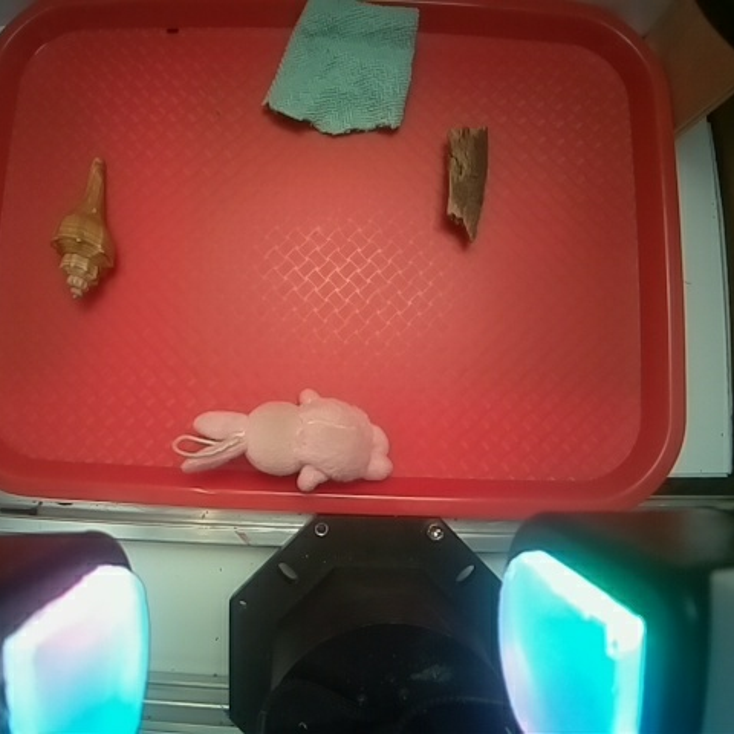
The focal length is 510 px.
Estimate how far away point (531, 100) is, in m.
0.297
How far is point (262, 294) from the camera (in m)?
0.294
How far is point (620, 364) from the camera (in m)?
0.288
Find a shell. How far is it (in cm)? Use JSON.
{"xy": [83, 242], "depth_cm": 27.1}
